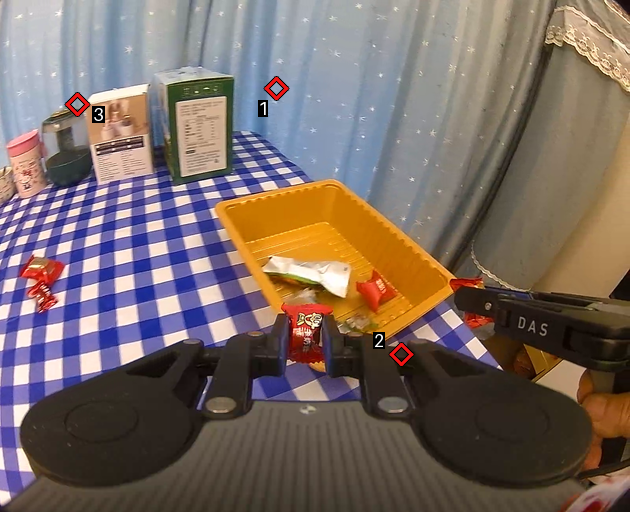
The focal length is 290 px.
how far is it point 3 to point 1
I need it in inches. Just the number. 24.3
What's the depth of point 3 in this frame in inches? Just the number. 23.2
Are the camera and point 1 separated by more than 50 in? no
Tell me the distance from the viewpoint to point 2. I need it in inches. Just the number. 3.6
